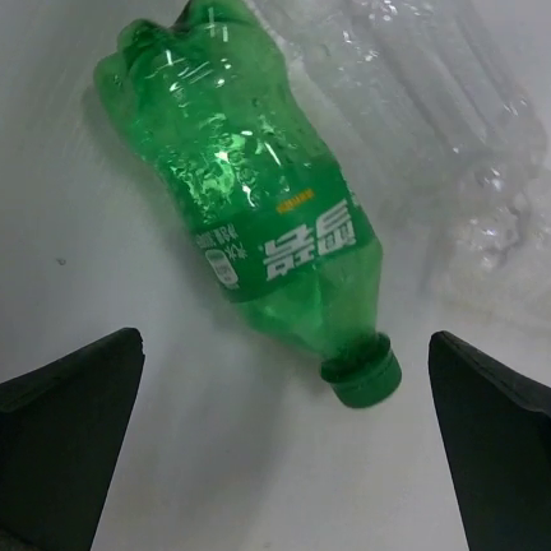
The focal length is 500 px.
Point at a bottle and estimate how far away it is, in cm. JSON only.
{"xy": [195, 92], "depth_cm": 15.6}
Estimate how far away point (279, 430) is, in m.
0.229
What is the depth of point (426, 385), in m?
0.253
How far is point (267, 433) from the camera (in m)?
0.227
